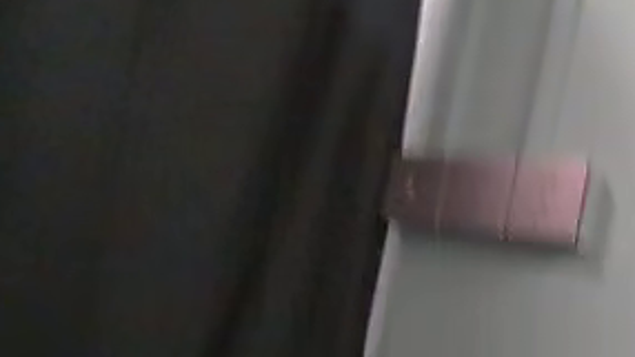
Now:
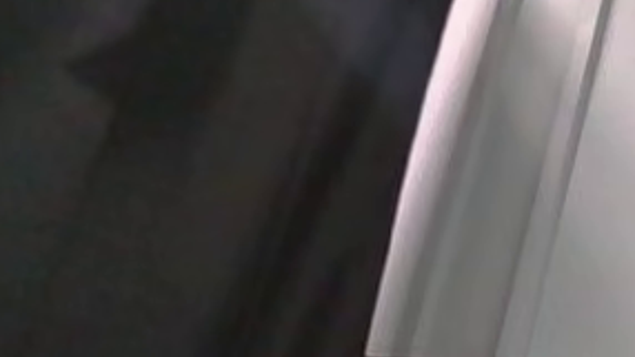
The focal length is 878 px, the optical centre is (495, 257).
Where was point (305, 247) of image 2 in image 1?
[340, 50]
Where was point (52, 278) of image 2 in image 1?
[122, 101]
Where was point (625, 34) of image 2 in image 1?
out of view
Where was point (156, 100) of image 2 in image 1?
out of view
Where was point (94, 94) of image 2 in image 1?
out of view
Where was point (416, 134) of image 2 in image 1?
out of view
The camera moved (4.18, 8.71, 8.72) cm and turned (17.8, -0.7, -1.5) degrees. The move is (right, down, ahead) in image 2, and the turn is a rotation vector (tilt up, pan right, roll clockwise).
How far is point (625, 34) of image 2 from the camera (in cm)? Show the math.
Match in image 1: out of view, so can't triangulate
Estimated depth ≈ 100.3 cm
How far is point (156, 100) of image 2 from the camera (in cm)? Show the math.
Match in image 1: out of view, so can't triangulate
Estimated depth ≈ 85.0 cm
